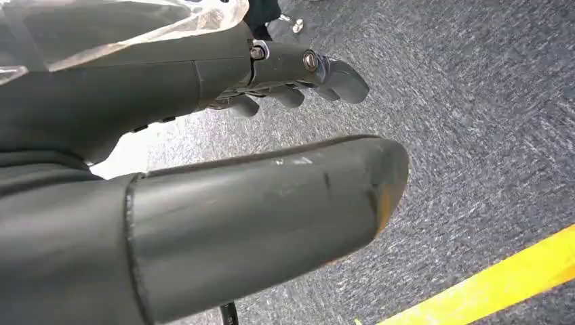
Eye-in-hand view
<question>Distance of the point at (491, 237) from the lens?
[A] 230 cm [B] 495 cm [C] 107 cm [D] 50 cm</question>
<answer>[D]</answer>
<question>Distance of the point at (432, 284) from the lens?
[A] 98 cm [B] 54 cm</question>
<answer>[B]</answer>
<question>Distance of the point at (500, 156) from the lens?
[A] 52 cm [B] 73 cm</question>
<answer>[A]</answer>
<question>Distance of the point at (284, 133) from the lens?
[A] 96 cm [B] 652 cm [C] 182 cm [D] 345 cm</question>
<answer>[A]</answer>
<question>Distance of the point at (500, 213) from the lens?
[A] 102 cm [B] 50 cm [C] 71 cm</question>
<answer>[B]</answer>
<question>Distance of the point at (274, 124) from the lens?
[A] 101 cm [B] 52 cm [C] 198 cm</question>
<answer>[A]</answer>
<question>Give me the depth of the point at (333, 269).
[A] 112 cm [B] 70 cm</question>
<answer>[B]</answer>
